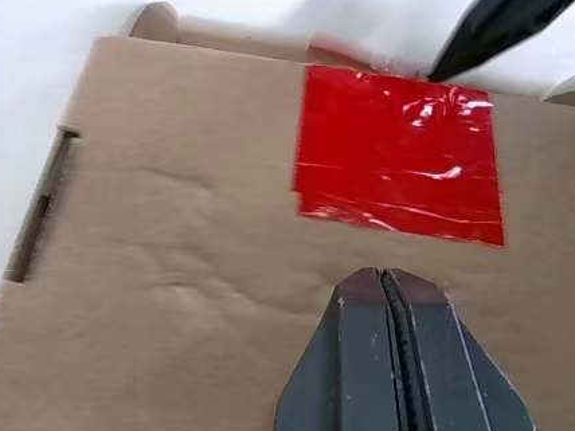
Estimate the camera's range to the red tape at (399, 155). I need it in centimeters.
Its depth is about 11.4 cm.
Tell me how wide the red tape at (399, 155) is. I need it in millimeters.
That'd be about 43 mm.
